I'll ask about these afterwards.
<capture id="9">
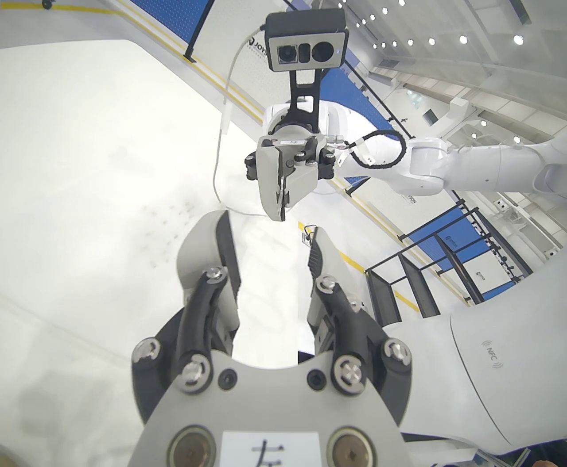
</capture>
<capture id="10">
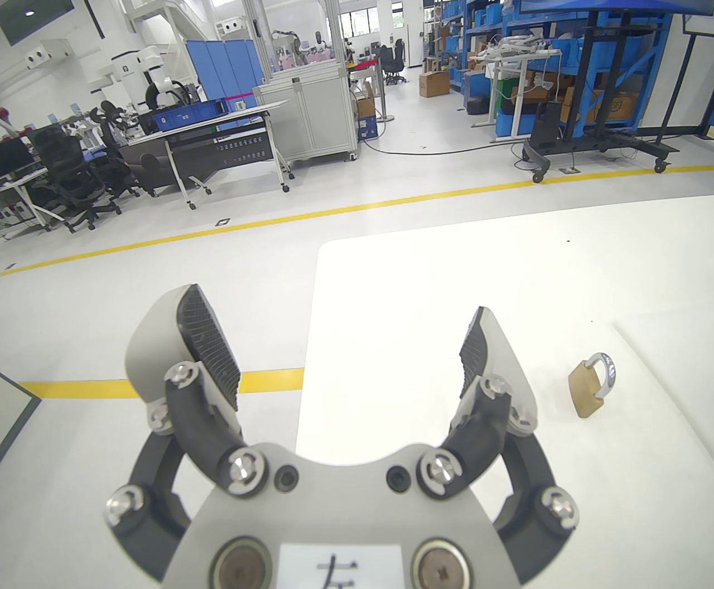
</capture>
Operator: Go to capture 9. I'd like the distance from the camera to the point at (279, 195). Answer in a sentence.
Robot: The point at (279, 195) is at a depth of 16 centimeters.
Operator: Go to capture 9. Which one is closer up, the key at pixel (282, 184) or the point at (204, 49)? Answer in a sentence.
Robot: Of the key at pixel (282, 184) and the point at (204, 49), nearest the camera position is the key at pixel (282, 184).
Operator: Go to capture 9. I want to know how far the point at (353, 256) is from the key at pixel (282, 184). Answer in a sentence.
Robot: The Euclidean distance from the point at (353, 256) to the key at pixel (282, 184) measures 235 centimeters.
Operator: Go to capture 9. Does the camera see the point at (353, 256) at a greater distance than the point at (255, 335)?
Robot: yes
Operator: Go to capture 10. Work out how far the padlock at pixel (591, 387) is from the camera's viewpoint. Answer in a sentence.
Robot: The z-distance from the camera to the padlock at pixel (591, 387) is 23 centimeters.
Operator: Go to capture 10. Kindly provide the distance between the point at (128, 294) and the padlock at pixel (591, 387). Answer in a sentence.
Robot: Measured point to point, the point at (128, 294) and the padlock at pixel (591, 387) are 253 centimeters apart.
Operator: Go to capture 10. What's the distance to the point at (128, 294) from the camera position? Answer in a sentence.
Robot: The point at (128, 294) lies at roughly 193 centimeters from the camera.
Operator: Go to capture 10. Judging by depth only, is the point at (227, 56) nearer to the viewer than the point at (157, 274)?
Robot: no
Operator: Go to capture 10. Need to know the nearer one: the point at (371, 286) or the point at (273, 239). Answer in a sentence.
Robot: Between the point at (371, 286) and the point at (273, 239), the one more in the foreground is the point at (371, 286).
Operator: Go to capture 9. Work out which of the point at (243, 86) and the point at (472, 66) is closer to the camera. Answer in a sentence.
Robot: Depth-wise, of the point at (243, 86) and the point at (472, 66), the nearer is the point at (243, 86).
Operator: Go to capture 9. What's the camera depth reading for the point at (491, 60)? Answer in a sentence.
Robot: The distance from the camera to the point at (491, 60) is 373 centimeters.
